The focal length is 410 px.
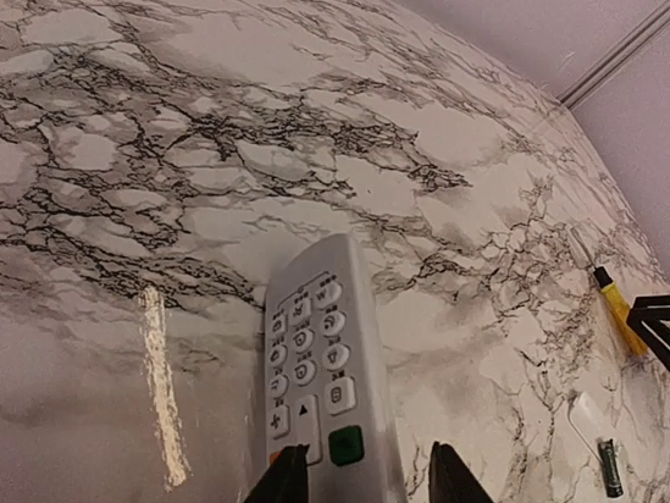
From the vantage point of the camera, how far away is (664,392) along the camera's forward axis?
33.4cm

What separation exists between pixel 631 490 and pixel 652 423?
10.1 centimetres

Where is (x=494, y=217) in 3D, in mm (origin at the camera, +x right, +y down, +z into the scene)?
(121, -26, 296)

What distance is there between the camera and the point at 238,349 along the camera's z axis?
14.6 centimetres

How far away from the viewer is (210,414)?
128mm

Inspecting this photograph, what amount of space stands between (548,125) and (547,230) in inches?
11.99

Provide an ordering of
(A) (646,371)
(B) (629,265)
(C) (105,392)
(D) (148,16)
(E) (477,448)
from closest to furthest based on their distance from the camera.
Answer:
(C) (105,392) → (E) (477,448) → (D) (148,16) → (A) (646,371) → (B) (629,265)

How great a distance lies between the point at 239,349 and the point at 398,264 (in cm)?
10.0

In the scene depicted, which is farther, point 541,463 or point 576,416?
point 576,416

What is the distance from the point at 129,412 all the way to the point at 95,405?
0.038 ft

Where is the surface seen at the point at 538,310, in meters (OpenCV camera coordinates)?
(0.143, 0.042, 0.264)

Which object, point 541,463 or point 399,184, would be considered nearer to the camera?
point 541,463

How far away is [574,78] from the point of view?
0.714m

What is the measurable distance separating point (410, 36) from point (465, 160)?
204mm

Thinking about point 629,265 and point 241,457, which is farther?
point 629,265

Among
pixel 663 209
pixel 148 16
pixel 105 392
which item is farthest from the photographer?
pixel 663 209

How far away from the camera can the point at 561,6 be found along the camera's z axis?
21.62 inches

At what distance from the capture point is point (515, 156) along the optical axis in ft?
1.289

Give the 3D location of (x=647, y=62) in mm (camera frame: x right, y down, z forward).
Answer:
(635, -391, 614)

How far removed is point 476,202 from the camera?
29.3 centimetres

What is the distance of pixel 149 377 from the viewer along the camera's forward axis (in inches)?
4.88

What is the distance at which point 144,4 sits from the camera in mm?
219

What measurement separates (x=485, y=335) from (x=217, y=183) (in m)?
0.164
